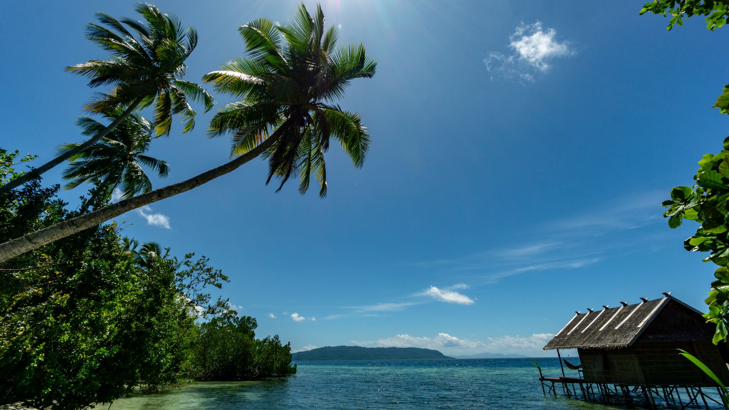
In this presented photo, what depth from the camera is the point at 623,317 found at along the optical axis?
61.8ft

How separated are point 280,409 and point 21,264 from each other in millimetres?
17705

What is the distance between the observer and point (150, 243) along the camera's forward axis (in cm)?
2986

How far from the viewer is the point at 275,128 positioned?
1194 cm

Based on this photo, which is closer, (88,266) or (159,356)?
(88,266)

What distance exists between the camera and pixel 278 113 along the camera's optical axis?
11016mm

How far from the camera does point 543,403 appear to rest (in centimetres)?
2242

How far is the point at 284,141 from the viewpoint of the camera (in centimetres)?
1008

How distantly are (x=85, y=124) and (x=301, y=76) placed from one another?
48.0 feet

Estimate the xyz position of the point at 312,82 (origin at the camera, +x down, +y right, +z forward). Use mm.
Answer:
(-3987, -1703, 10164)

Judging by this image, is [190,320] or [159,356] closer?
[159,356]

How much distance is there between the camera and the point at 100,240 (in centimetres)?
1124

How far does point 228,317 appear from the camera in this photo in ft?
66.1

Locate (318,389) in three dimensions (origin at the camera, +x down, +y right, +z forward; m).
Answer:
(20.81, -5.19, 35.16)

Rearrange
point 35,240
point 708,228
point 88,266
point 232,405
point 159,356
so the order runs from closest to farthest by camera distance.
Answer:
point 708,228 < point 35,240 < point 88,266 < point 159,356 < point 232,405

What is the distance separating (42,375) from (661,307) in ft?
87.2

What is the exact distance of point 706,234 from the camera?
6.42ft

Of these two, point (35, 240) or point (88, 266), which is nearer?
point (35, 240)

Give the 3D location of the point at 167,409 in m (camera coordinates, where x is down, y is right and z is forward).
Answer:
(11.81, -11.34, 18.00)

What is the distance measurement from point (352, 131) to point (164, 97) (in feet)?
26.0

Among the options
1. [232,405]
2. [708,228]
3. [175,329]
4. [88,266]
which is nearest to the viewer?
[708,228]

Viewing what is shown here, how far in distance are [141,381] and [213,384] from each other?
11479 millimetres

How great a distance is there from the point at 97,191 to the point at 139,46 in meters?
5.57
